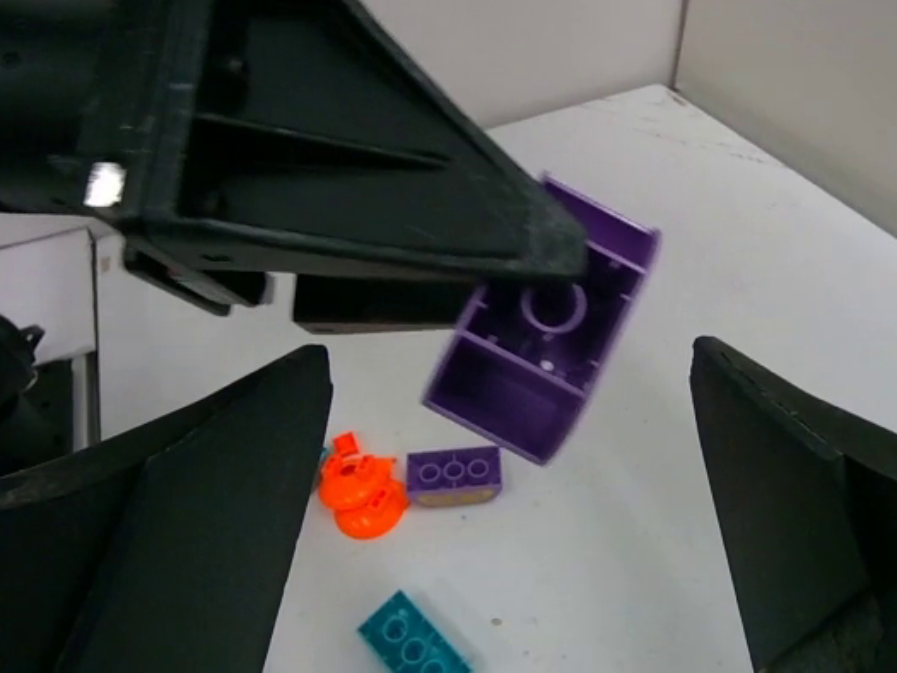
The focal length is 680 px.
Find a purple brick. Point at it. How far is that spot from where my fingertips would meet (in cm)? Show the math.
Where the fingertips would meet: at (511, 355), depth: about 14.9 cm
Purple brick: at (465, 475), depth: about 44.4 cm
Ahead = object depth - fingertip depth = 44.4 - 14.9 = 29.5 cm
Right of the fingertips: about -4.1 cm
Down from the fingertips: about 11.7 cm
Straight-line distance = sqrt(ahead^2 + right^2 + down^2) = sqrt(29.5^2 + (-4.1)^2 + 11.7^2) = 32.0 cm
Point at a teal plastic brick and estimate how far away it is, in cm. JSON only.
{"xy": [400, 634], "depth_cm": 36.9}
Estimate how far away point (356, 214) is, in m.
0.136
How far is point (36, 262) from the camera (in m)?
0.656
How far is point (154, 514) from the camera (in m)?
0.080
